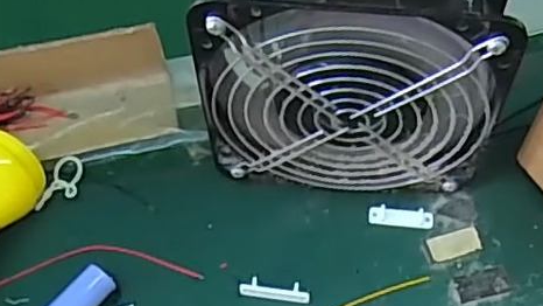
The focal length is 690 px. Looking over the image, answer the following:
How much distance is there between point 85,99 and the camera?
1.486ft

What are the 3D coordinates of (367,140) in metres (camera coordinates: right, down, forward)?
(0.051, -0.006, 0.363)

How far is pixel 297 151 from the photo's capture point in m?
0.377

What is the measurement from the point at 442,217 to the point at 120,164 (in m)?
0.196

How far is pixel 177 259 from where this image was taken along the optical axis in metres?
0.397

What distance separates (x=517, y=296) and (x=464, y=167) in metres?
0.076

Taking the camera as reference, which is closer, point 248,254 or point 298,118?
point 298,118

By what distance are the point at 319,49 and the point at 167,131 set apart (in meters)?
0.155

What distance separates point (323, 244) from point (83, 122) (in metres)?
0.169

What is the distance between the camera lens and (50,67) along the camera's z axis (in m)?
0.429

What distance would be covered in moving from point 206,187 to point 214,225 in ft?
0.087

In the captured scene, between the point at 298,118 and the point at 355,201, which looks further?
the point at 355,201

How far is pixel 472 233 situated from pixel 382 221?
5.2 cm

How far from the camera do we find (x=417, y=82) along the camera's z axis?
31.7cm

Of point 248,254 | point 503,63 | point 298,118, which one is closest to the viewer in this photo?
point 503,63

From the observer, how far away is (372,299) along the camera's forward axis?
37.9 centimetres

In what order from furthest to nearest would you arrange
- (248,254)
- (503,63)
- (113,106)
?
1. (113,106)
2. (248,254)
3. (503,63)

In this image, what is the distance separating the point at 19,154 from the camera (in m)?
0.397

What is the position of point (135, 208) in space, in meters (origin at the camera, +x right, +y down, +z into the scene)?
(-0.078, 0.032, 0.418)

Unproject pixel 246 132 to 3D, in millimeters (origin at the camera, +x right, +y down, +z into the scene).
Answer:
(-13, -11, 370)

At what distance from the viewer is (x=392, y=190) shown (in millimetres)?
412

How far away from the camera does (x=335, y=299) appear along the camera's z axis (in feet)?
1.245

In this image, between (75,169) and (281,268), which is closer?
(281,268)
